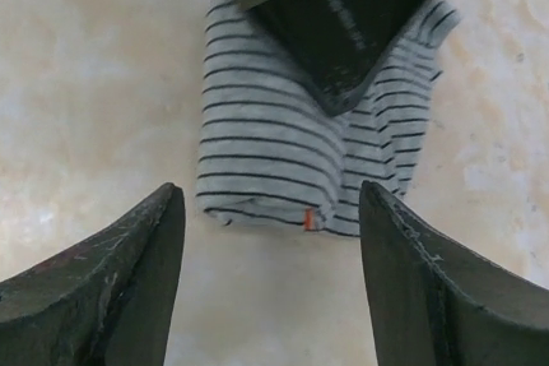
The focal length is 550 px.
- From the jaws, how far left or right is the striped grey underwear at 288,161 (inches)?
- Right: 0.2 in.
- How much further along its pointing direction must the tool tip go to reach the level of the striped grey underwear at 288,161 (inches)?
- 1.1 in.
